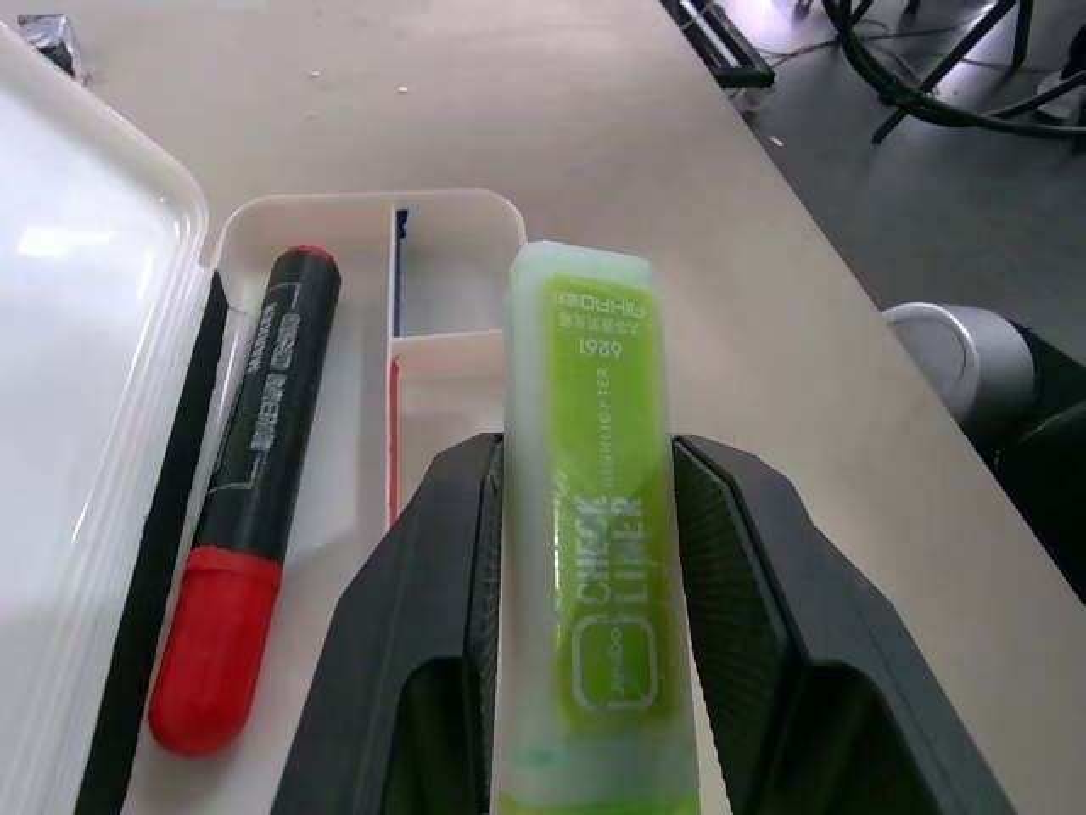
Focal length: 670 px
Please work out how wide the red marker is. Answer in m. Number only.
0.017
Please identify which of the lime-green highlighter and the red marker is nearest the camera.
lime-green highlighter
